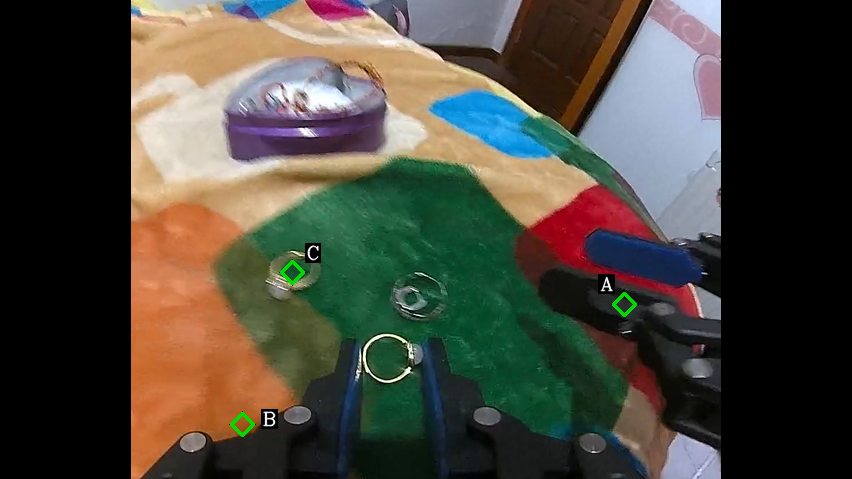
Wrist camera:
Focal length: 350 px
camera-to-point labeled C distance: 14 cm
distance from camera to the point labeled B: 8 cm
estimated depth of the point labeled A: 10 cm
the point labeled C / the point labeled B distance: 7 cm
